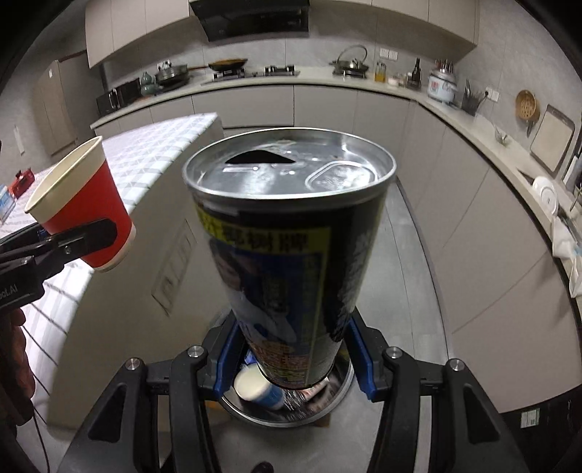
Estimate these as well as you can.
1. delta depth the surface at <408, 108> vs the surface at <359, 267>? Tell me briefly.
1.130 m.
2. How far into the scene is the surface at <351, 278>, counting from the camera? Tell me briefly.
The depth is 0.063 m.
3. Give the depth of the surface at <107, 324> relative to the camera. Tell me briefly.
Around 0.200 m.
4. Work out how far the surface at <359, 267> is from the surface at <351, 278>. Tell me briefly.
The distance is about 0.004 m.
5. am i right that the surface at <282, 126> is further from camera than the surface at <379, 263>
Yes or no?
yes
